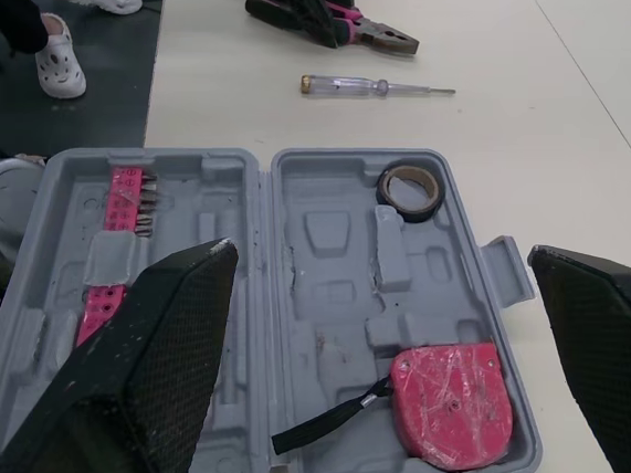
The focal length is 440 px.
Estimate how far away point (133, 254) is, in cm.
22.8
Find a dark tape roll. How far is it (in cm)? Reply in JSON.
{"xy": [411, 172], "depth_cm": 29.2}
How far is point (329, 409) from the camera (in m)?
0.208
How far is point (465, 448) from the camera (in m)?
0.198
